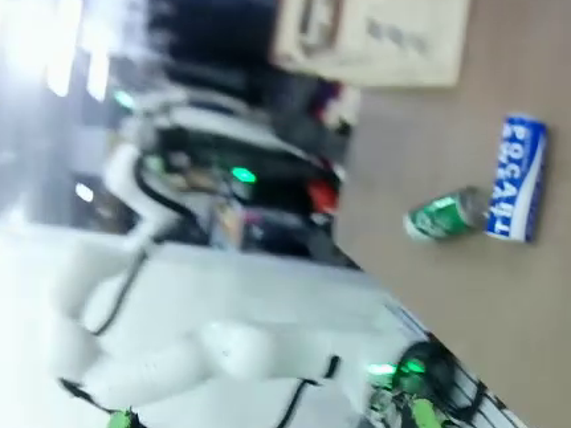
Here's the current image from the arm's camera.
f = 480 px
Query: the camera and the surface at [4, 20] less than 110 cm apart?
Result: no
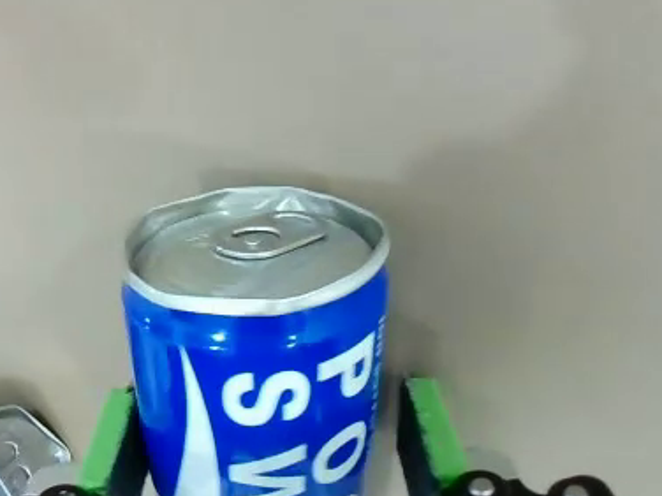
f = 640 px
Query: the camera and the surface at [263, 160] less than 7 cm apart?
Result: no
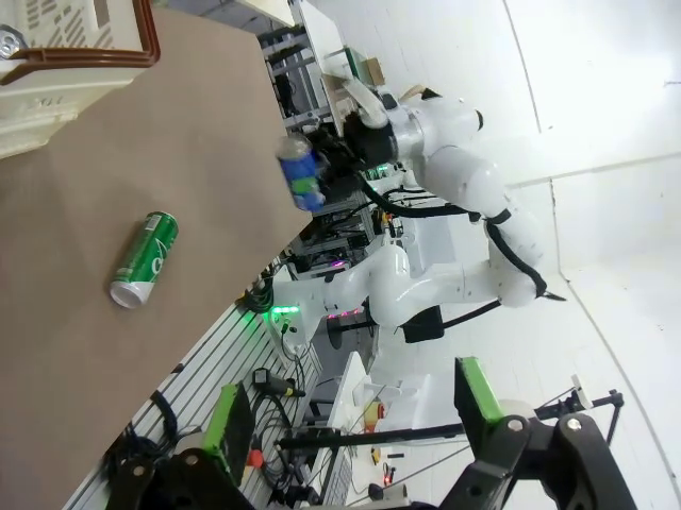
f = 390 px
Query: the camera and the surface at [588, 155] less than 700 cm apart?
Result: yes
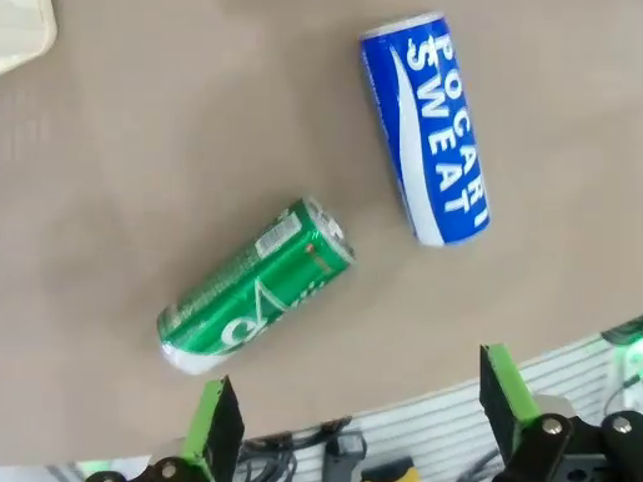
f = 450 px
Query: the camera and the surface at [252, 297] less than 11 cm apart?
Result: no
